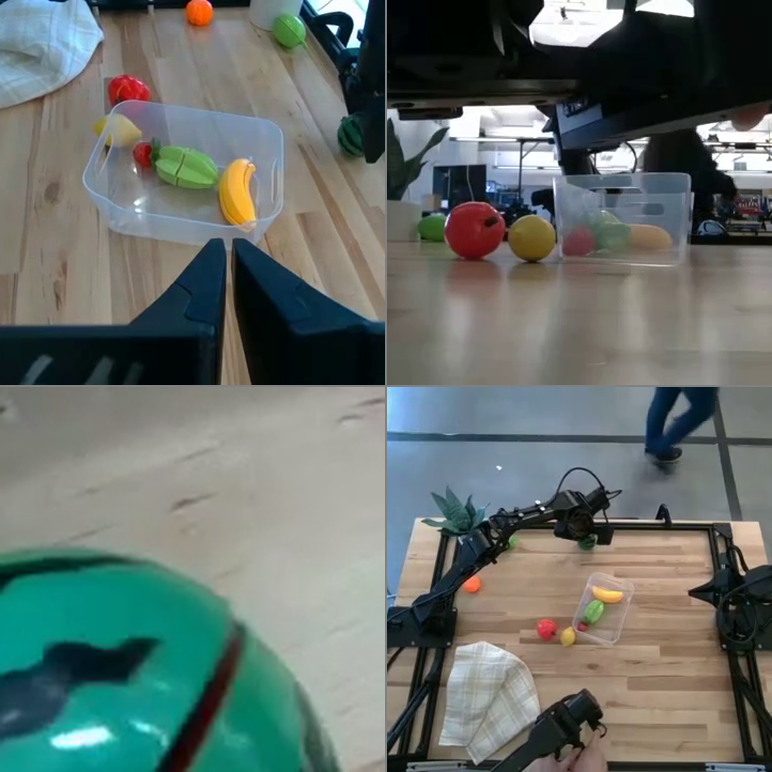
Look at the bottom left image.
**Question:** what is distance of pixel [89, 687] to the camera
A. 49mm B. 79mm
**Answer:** B

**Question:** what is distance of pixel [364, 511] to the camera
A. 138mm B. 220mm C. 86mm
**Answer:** A

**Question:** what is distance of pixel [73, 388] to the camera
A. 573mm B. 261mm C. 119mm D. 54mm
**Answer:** C

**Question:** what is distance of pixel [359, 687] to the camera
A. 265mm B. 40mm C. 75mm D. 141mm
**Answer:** D

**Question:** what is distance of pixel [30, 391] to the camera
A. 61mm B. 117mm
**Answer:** B

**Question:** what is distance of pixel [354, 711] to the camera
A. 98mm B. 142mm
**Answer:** B

